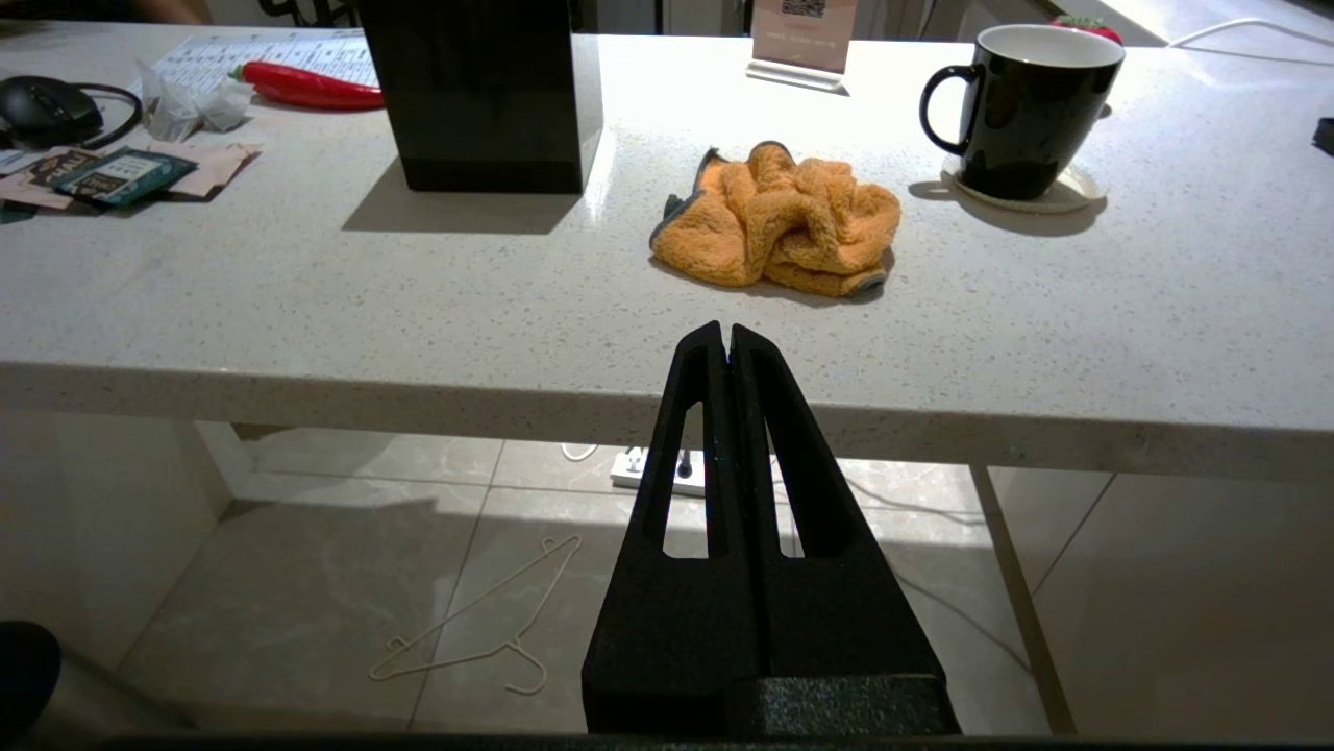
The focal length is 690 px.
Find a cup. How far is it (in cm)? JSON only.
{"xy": [1027, 99], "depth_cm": 44.3}
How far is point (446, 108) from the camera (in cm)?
46.2
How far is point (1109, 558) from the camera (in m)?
0.906
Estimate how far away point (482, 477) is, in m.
1.420
